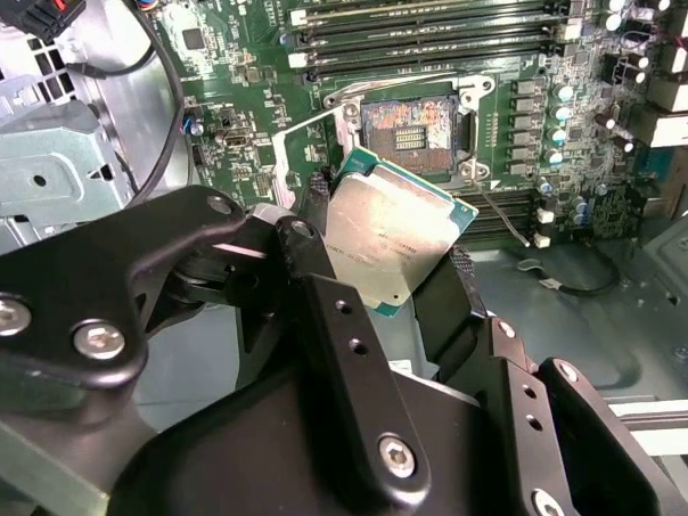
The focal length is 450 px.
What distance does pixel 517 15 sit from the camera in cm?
24.6

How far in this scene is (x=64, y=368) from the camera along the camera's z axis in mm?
56

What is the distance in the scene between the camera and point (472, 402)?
94mm

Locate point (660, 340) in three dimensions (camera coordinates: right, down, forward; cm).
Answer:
(17.5, 4.5, 24.4)

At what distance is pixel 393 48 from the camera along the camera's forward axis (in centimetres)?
25.7

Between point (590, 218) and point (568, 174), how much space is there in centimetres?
4.1

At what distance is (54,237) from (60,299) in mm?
15

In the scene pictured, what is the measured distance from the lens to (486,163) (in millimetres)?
296

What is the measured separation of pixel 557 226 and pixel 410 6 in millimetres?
181

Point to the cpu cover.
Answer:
(293, 149)

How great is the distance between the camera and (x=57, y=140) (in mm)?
210

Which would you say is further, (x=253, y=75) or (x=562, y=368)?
(x=253, y=75)

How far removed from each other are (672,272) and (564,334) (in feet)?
0.225

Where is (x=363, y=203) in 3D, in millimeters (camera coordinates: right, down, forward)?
(6, -17, 139)

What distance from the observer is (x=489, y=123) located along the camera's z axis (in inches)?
11.07

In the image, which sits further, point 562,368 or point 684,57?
point 684,57

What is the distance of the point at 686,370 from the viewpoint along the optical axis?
0.730ft

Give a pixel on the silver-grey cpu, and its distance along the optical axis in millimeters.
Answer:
[386, 231], 144 millimeters

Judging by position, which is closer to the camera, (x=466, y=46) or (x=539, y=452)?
(x=539, y=452)
